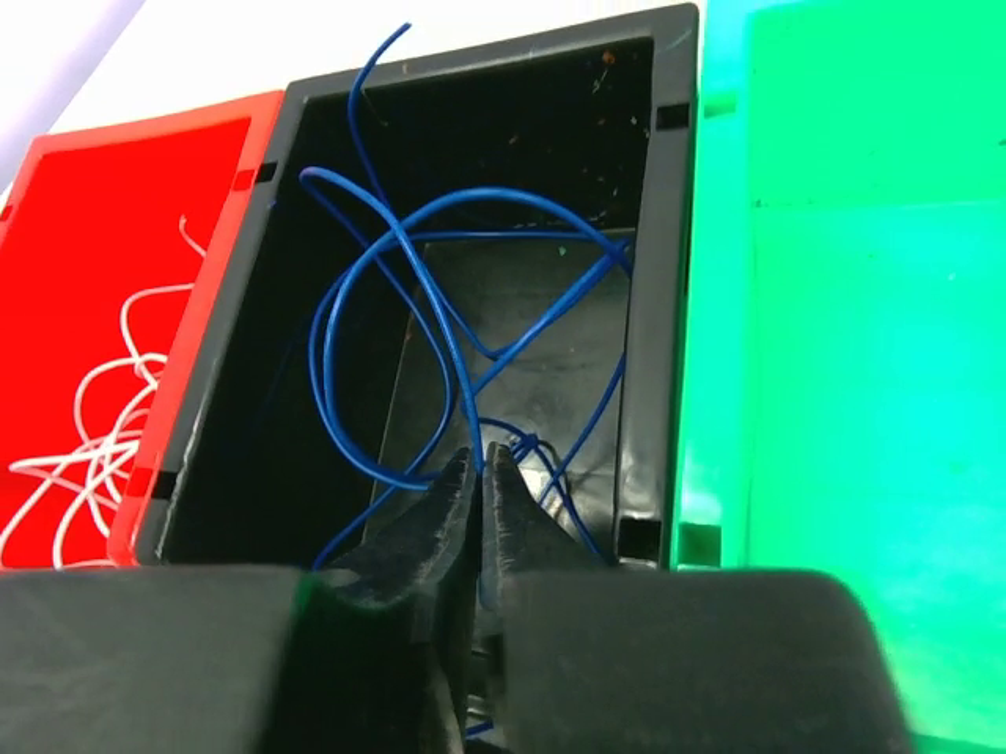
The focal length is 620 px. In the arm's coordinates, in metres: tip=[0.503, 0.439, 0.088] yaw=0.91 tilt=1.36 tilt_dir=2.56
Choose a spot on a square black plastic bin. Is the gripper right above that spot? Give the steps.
Square black plastic bin: at (574, 117)
Going straight down, the gripper lands at: (545, 512)
Offset right in the image ≈ 0.032 m
Offset up in the image ≈ 0.091 m
Image right, in the arm's axes = (cos(yaw), sin(yaw)) = (cos(0.91), sin(0.91)) = (0.614, 0.790)
Image up, in the arm's axes = (-sin(yaw), cos(yaw)) = (-0.790, 0.614)
Move = offset right × image right + offset up × image up = 0.032 × (0.614, 0.790) + 0.091 × (-0.790, 0.614) = (-0.052, 0.081) m
New position = tip + move = (0.503, 0.439) + (-0.052, 0.081) = (0.451, 0.520) m
Length of the move = √((-0.052)² + 0.081²) = 0.096 m
Lined up (within 0.02 m)? 0.096 ≥ 0.02, so no
